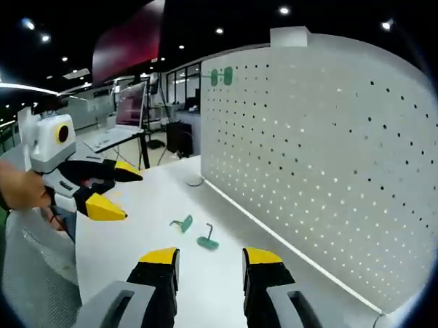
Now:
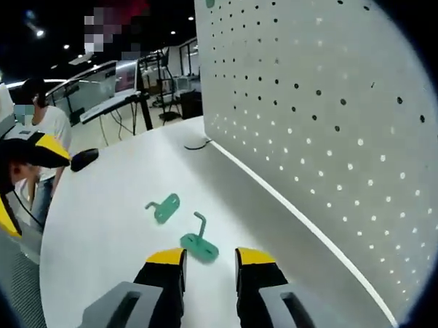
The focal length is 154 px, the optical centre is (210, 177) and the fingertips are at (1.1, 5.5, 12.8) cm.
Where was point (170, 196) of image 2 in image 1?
[188, 216]
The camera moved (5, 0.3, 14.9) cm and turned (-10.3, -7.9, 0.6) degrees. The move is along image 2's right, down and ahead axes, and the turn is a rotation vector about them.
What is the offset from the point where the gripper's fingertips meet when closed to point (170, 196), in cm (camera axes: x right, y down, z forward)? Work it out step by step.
Same point in image 1: (188, 216)
Lens distortion: small
Without the rotation = (188, 216) rotated by (10.3, 7.9, -0.6) degrees = (210, 187)
Disparity in x = 210 - 170 = 40 px
Pixels from centre = 210 - 210 = 0 px
Depth = (focal length * move right - pixels from centre * move ahead) / disparity = (154 * 5 - 0 * 14.9) / 40 = (770 - 0) / 40 = 770 / 40 = 19.2 cm
Right of the camera = (x - centre x) * depth / focal length = (170 - 210) * 19.2 / 154 = -5.0 cm
Down from the camera = (y - centre y) * depth / focal length = (196 - 177) * 19.2 / 154 = 2.4 cm
Offset = (right, down, depth) - fingertips = (-5.0, 2.4, 19.2) - (1.1, 5.5, 12.8) = (-6.1, -3.1, 6.4) cm
Between the fingers? no
